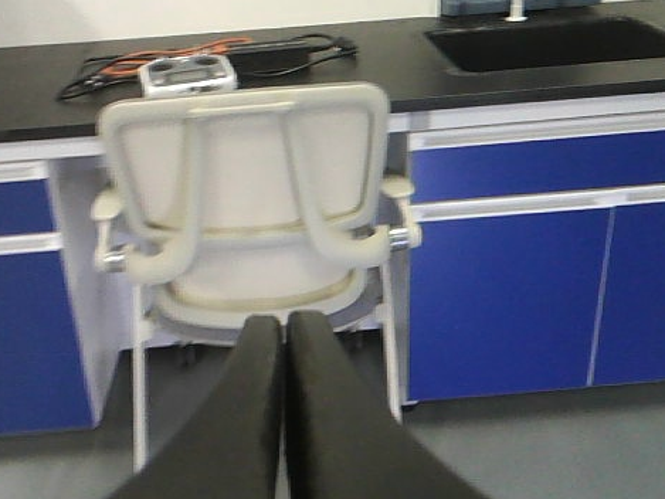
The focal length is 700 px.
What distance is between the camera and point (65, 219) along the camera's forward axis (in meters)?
1.30

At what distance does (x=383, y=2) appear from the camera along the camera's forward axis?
182.9 cm

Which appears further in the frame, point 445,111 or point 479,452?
point 479,452

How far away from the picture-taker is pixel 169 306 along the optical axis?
47.82 inches

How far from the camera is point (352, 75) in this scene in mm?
1369

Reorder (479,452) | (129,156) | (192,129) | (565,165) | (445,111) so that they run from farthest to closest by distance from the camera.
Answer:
(479,452) → (565,165) → (445,111) → (129,156) → (192,129)

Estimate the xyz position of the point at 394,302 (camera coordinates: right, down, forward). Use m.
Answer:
(0.127, 0.108, 1.466)

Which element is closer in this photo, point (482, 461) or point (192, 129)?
point (192, 129)

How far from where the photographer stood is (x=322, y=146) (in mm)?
1034

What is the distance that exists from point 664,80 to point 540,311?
0.50 metres

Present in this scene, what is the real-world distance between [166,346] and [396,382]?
0.75 meters

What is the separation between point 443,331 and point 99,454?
780mm

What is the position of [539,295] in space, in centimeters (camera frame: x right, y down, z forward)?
(41.2, 8.9, 145.1)

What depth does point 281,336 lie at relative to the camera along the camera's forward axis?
0.11m

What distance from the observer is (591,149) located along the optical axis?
1307mm

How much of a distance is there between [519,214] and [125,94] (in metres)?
0.79

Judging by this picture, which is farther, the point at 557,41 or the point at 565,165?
the point at 557,41

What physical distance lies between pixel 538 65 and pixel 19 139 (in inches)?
46.18

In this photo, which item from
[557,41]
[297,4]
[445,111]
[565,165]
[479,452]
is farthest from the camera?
[297,4]

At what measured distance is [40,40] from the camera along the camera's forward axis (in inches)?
70.10

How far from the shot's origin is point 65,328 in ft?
4.51

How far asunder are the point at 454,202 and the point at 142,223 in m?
0.58

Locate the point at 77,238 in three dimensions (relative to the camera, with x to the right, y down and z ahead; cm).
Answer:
(-50.4, -2.0, 135.9)
